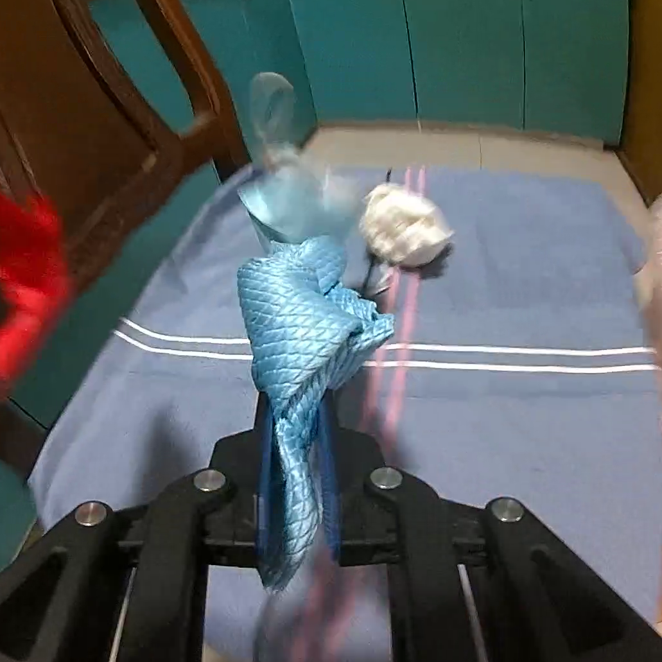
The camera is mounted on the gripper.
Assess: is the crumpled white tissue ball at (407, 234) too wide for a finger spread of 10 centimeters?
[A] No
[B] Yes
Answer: [A]
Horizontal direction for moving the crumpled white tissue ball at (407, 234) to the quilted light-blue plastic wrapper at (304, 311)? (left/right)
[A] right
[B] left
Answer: [B]
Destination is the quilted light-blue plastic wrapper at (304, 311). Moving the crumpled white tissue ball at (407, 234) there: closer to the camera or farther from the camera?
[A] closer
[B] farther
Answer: [A]
